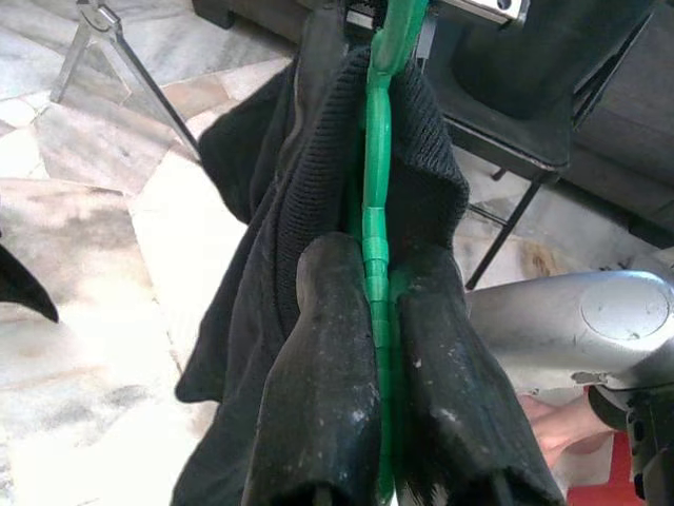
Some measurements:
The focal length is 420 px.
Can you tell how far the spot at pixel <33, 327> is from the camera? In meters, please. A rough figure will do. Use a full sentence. From the viewpoint of this photo, the spot at pixel <33, 327> is 0.77 m away.
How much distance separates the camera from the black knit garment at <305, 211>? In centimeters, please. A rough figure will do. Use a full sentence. The estimated depth of the black knit garment at <305, 211> from the camera is 12 cm.
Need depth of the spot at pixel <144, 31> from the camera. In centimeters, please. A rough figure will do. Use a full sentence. The depth of the spot at pixel <144, 31> is 121 cm.
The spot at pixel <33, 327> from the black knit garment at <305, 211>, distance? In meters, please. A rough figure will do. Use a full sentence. A straight line from the spot at pixel <33, 327> to the black knit garment at <305, 211> would be 0.86 m long.
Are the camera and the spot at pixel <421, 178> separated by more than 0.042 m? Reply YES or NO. YES
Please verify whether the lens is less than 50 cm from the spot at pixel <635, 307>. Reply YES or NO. YES
